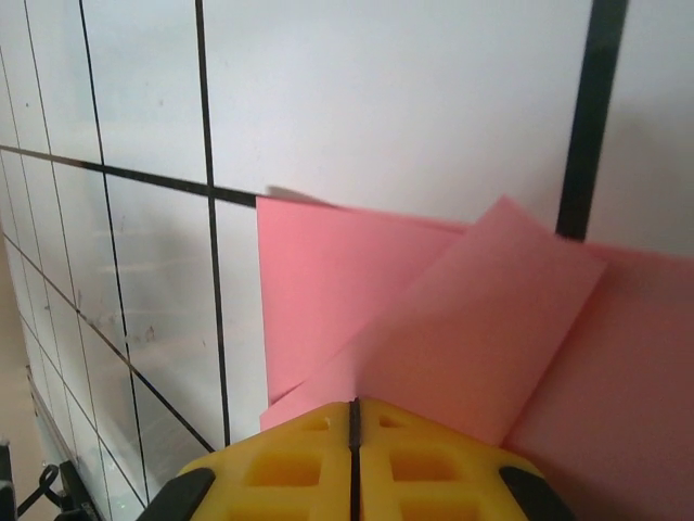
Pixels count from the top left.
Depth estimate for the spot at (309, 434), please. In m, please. I'd estimate 0.074 m.
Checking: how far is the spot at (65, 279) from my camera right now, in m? 0.296 m.
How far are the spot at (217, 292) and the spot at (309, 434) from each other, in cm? They're about 7.4 cm apart.
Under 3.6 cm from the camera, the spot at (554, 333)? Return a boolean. false
